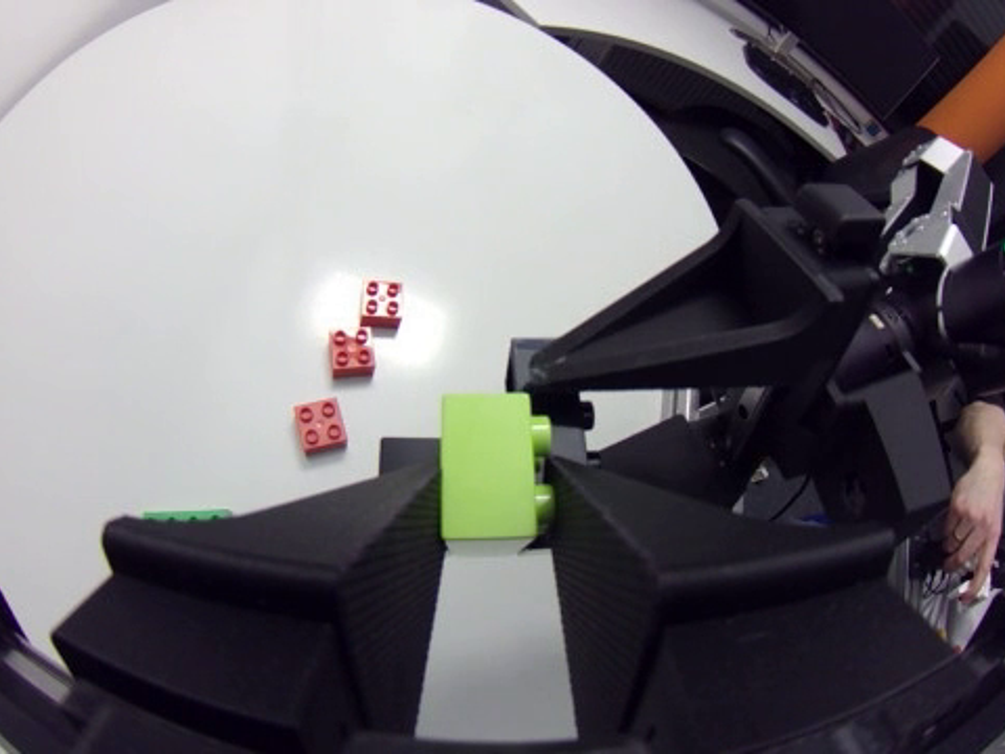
Measured across, the small lime-green plastic brick near [497, 438] comes to 2 cm.
The distance between the lens and the small lime-green plastic brick near [497, 438] is 11 cm.
